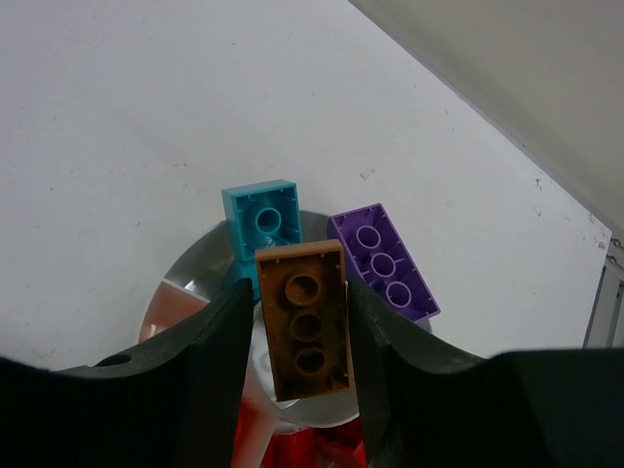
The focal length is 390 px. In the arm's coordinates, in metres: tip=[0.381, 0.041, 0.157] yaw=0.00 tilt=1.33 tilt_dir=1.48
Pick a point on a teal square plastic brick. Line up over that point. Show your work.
Teal square plastic brick: at (263, 216)
Spot straight below the gripper: (300, 286)
Gap right in the image: about -0.012 m
Gap up in the image: about 0.040 m
Image right, in the arm's axes = (cos(yaw), sin(yaw)) = (cos(0.00), sin(0.00)) = (1.000, 0.000)
Image up, in the arm's axes = (-sin(yaw), cos(yaw)) = (0.000, 1.000)
Move = gap right * image right + gap up * image up = -0.012 * (1.000, 0.000) + 0.040 * (0.000, 1.000) = (-0.012, 0.040) m
Goal = tip + move = (0.381, 0.041) + (-0.012, 0.040) = (0.369, 0.081) m
Distance to move = sqrt((-0.012)^2 + 0.040^2) = 0.042 m
Lined up already (within 0.02 m)? 0.042 >= 0.02, so no
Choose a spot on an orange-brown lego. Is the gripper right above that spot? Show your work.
Orange-brown lego: at (299, 275)
Spot straight below the gripper: (300, 286)
Gap right in the image: about -0.006 m
Gap up in the image: about -0.002 m
Image right, in the arm's axes = (cos(yaw), sin(yaw)) = (cos(0.00), sin(0.00)) = (1.000, 0.000)
Image up, in the arm's axes = (-sin(yaw), cos(yaw)) = (0.000, 1.000)
Move = gap right * image right + gap up * image up = -0.006 * (1.000, 0.000) + (-0.002) * (0.000, 1.000) = (-0.006, -0.002) m
Goal = tip + move = (0.381, 0.041) + (-0.006, -0.002) = (0.375, 0.039) m
Distance to move = sqrt((-0.006)^2 + (-0.002)^2) = 0.006 m
Lined up (within 0.02 m)? 0.006 < 0.02, so yes
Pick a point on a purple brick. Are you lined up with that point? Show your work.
Purple brick: at (377, 257)
Spot straight below the gripper: (300, 286)
Gap right in the image: about 0.045 m
Gap up in the image: about 0.025 m
Image right, in the arm's axes = (cos(yaw), sin(yaw)) = (cos(0.00), sin(0.00)) = (1.000, 0.000)
Image up, in the arm's axes = (-sin(yaw), cos(yaw)) = (0.000, 1.000)
Move = gap right * image right + gap up * image up = 0.045 * (1.000, 0.000) + 0.025 * (0.000, 1.000) = (0.045, 0.025) m
Goal = tip + move = (0.381, 0.041) + (0.045, 0.025) = (0.426, 0.066) m
Distance to move = sqrt(0.045^2 + 0.025^2) = 0.051 m
Lined up (within 0.02 m)? 0.051 >= 0.02, so no
